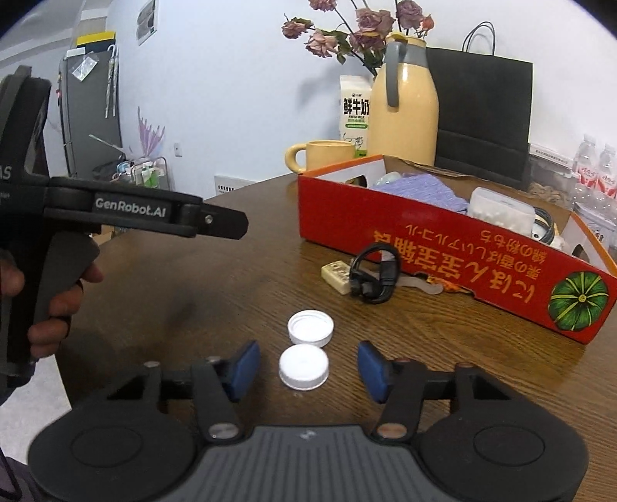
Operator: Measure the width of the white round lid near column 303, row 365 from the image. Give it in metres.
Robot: 0.028
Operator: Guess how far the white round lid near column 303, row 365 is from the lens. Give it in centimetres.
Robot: 15.5
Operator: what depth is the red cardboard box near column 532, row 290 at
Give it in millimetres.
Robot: 184
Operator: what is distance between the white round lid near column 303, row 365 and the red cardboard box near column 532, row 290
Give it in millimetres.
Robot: 193
